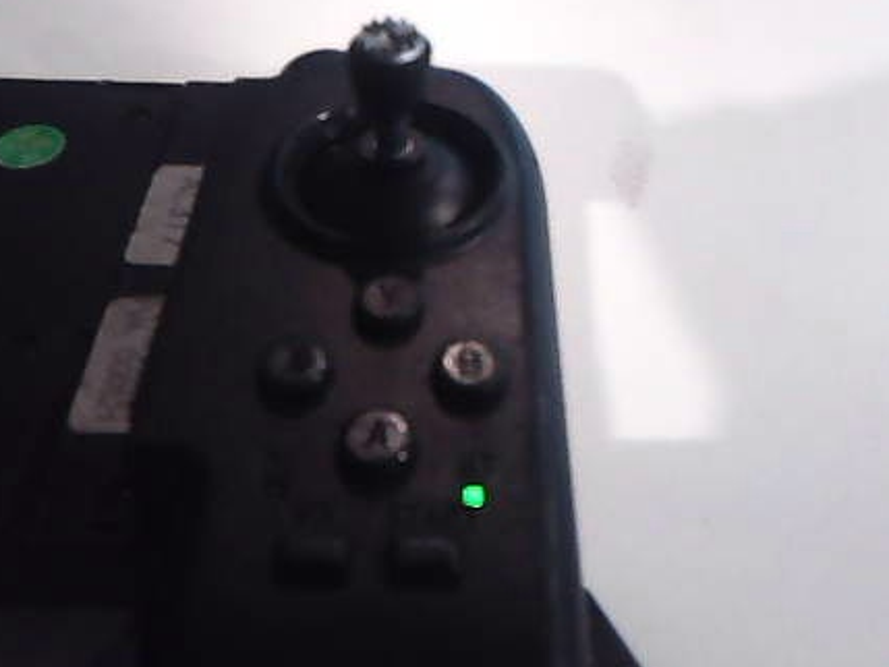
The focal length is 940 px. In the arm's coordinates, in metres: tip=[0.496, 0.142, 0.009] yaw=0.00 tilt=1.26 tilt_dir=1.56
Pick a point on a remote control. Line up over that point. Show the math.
Remote control: at (359, 556)
Going straight down, the gripper lands at: (373, 599)
Error right in the image ~ 0.000 m
Error up in the image ~ -0.003 m
Image right, in the arm's axes = (cos(yaw), sin(yaw)) = (cos(0.00), sin(0.00)) = (1.000, 0.000)
Image up, in the arm's axes = (-sin(yaw), cos(yaw)) = (0.000, 1.000)
Move = error right * image right + error up * image up = 0.000 * (1.000, 0.000) + (-0.003) * (0.000, 1.000) = (0.000, -0.003) m
New position = tip + move = (0.496, 0.142) + (0.000, -0.003) = (0.496, 0.139) m
Distance to move = sqrt(0.000**2 + (-0.003)**2) = 0.003 m
Lined up before moving (within 0.02 m)? 0.003 < 0.02, so yes
